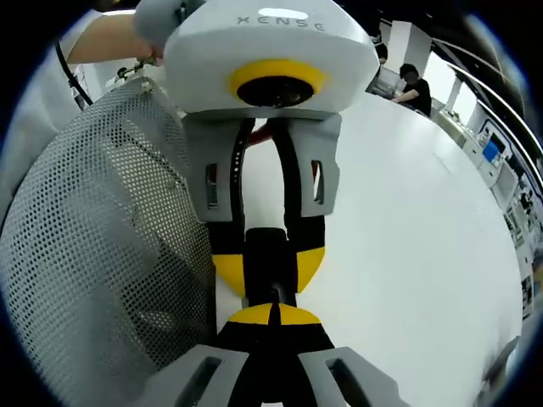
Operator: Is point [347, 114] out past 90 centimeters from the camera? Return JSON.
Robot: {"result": false}
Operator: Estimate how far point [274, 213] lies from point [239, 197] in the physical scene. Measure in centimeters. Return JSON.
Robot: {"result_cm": 8.9}
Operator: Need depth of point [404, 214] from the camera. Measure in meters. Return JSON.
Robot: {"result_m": 0.198}
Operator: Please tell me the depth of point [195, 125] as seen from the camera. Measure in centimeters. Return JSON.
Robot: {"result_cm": 7.7}
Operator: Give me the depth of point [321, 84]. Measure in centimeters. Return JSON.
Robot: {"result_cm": 4.2}
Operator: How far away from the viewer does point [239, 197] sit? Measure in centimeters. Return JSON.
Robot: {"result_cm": 9.9}
